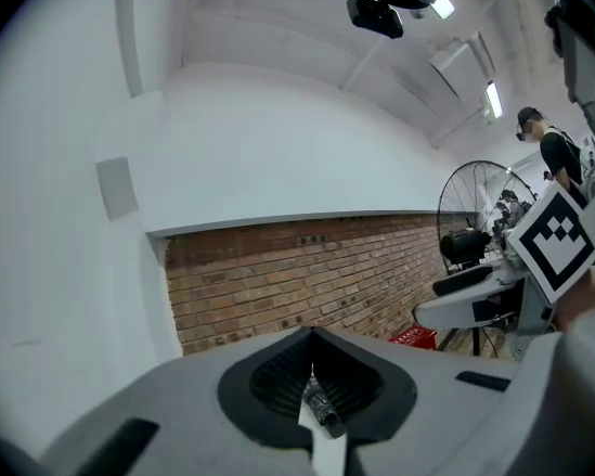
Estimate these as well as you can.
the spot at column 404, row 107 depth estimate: 1880 millimetres.
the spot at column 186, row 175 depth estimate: 683 millimetres.
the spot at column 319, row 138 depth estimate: 1080 millimetres.
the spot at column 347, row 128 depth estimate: 1279 millimetres.
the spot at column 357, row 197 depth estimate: 1014 millimetres.
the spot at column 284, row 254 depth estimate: 890 millimetres.
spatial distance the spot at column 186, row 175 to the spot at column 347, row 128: 1318 millimetres.
